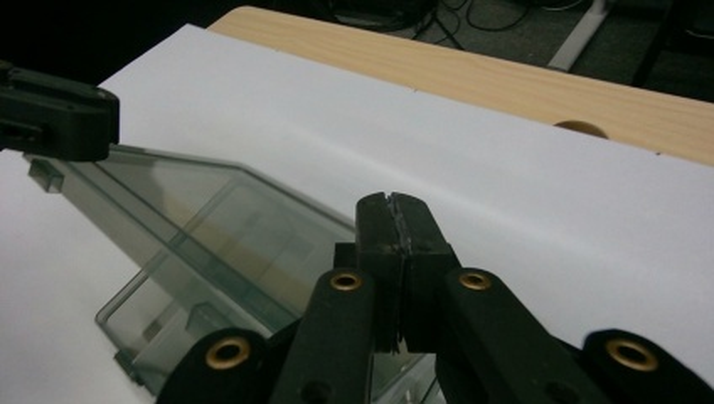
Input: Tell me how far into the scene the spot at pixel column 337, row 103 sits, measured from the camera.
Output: 0.373m
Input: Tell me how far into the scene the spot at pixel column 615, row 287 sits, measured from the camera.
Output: 0.218m
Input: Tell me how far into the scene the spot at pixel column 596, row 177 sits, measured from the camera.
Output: 0.261m
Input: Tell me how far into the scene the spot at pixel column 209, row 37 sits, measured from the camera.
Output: 0.514m
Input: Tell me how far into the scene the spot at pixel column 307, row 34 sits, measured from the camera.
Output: 0.507m
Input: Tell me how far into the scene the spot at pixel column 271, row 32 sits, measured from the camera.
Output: 0.529m
